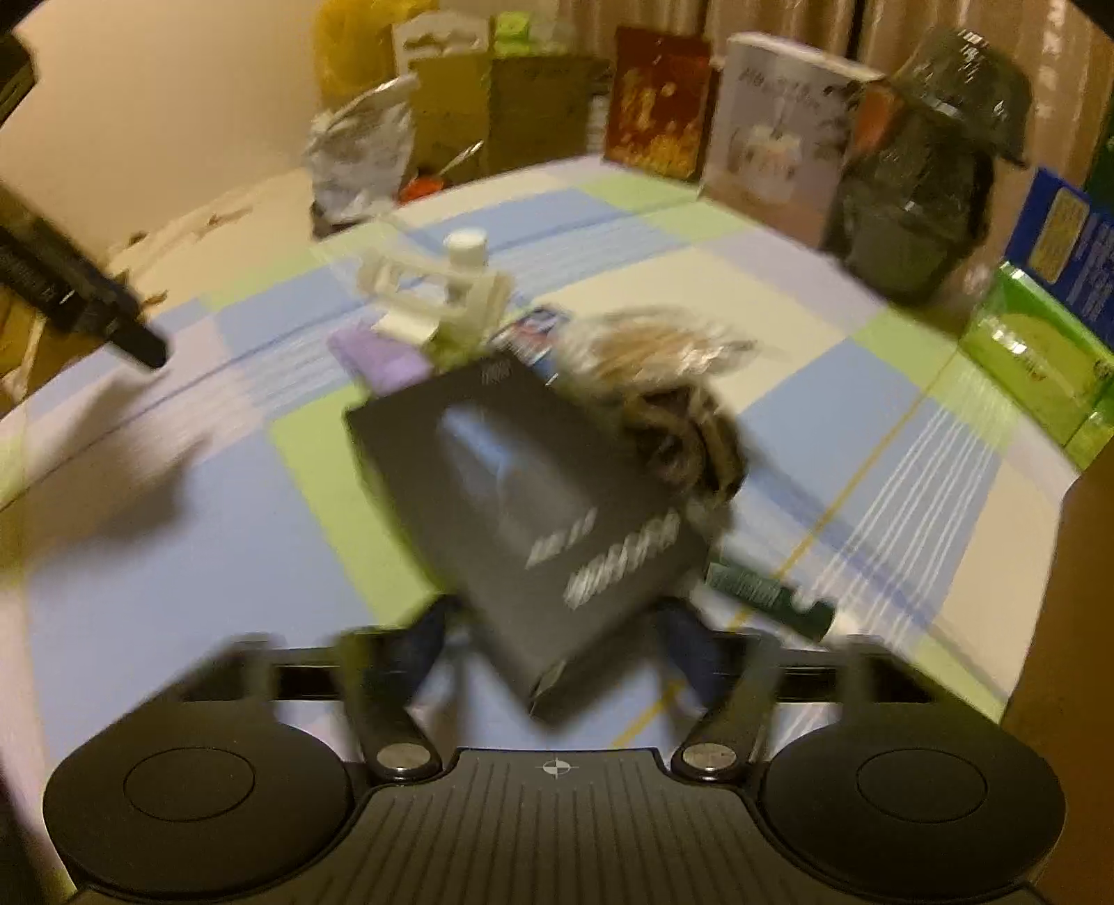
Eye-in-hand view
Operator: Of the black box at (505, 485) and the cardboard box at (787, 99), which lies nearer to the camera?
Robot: the black box
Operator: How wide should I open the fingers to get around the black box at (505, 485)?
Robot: 6.3 cm
